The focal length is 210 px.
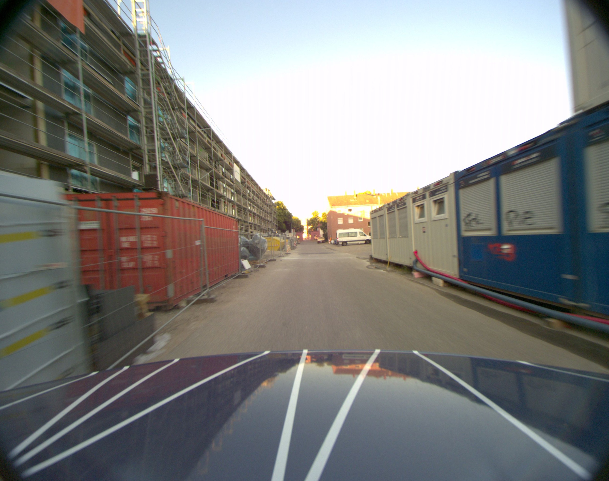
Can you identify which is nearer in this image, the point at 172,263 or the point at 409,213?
the point at 172,263

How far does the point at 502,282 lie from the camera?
435 cm

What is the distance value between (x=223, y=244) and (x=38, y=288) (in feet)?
21.9

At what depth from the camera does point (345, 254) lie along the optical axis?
2080 centimetres

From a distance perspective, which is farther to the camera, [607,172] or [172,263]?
[172,263]

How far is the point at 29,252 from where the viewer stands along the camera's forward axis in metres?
1.85

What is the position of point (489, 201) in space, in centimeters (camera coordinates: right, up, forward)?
(392, 88, 455)

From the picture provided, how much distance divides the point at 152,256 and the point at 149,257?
101 mm

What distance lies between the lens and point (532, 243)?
3.73 m

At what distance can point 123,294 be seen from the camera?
4.53m

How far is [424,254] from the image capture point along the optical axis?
7193 mm

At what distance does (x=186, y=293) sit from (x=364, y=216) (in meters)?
54.0

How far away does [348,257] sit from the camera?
672 inches

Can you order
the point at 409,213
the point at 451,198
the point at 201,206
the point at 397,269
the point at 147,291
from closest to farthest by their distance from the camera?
the point at 147,291 → the point at 451,198 → the point at 409,213 → the point at 397,269 → the point at 201,206

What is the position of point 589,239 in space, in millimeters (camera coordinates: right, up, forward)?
(3951, 44, 2974)

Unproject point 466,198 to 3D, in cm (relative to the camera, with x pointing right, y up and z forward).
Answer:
(391, 109, 520)

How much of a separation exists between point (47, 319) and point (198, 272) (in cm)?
342

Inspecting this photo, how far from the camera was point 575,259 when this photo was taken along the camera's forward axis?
3195mm

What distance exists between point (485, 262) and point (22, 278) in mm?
6976

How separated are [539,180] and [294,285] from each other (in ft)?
21.3

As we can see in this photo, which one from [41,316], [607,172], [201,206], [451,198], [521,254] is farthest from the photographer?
[201,206]

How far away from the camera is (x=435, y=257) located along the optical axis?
654 centimetres
